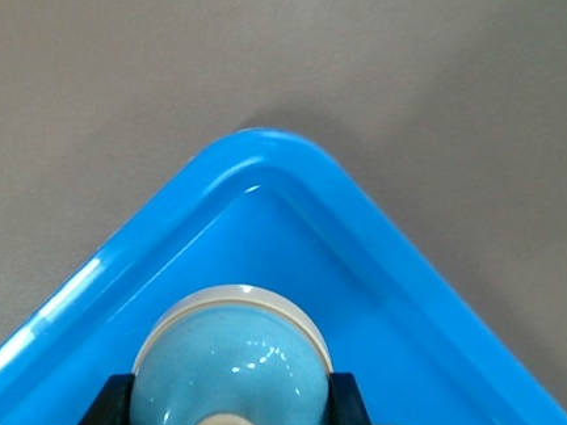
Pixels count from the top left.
1. Distance of the surface at (273, 273) relative to the surface at (201, 50)? (in cm) A rough figure will do. Just the number.
10
2. how far away is the glossy domed bell at (229, 399) from the camera in this shot
(in cm) A rough figure will do. Just the number.
13
3. Tell me the distance from the camera to the surface at (273, 273). (in cm) A rough figure will do. Just the number.
23
4. Along the viewing direction, how far away is the surface at (201, 50)? (in cm) A rough figure will do. Just the number.
22
5. Can you estimate how far the surface at (546, 20) is from the glossy domed bell at (229, 399)? (in cm) A rough figure will do. Just the number.
21
6. What depth would a depth sensor at the camera report for the surface at (546, 20)? (in cm) A rough figure will do. Just the number.
22
7. I wonder if the surface at (395, 167) is further away from the camera than the surface at (181, 375). Answer yes or no.
Yes.
8. Report the depth value at the surface at (528, 202). (in cm) A rough figure will do. Just the number.
23
